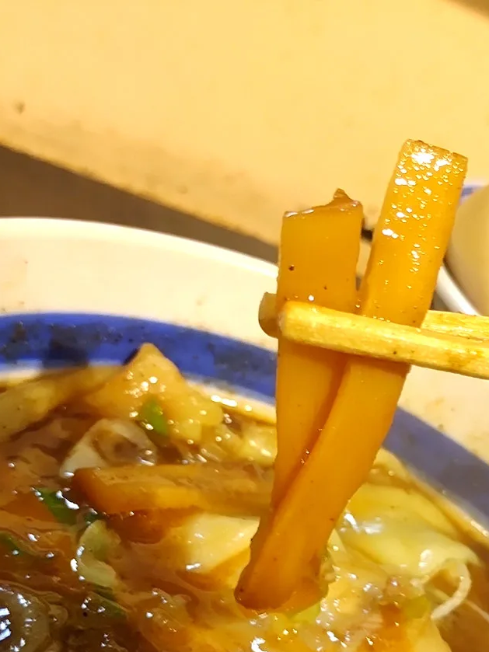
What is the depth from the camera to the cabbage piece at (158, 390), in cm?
15.8
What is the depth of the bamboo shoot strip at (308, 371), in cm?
10.4
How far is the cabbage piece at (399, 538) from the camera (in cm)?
15.4
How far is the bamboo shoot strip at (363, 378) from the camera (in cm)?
10.7
